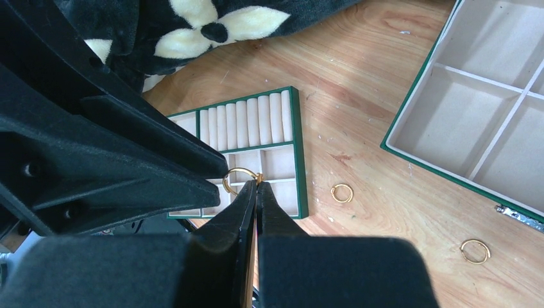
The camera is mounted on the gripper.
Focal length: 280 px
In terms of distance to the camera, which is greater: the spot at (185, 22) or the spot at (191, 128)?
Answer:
The spot at (191, 128).
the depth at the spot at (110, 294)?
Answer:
29 mm.
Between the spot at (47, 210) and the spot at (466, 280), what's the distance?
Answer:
328 mm.
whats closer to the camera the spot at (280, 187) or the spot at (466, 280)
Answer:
The spot at (466, 280).
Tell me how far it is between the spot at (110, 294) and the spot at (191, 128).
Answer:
400 mm.
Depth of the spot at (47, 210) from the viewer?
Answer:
128 mm.
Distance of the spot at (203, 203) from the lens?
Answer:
141 mm.
